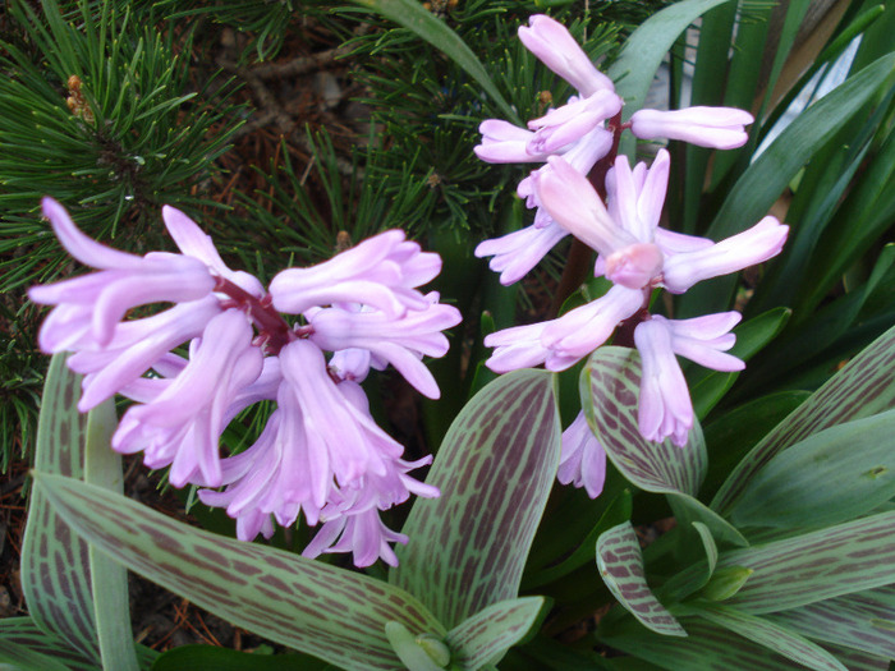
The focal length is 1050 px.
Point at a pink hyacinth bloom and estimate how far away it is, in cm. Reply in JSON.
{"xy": [109, 286], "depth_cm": 17.9}
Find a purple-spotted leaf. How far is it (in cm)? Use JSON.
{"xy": [50, 531], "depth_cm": 25.2}
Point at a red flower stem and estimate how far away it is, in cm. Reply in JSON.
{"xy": [260, 316], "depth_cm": 20.6}
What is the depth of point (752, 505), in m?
0.28
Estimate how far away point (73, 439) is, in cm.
23.2
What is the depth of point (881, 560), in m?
0.24
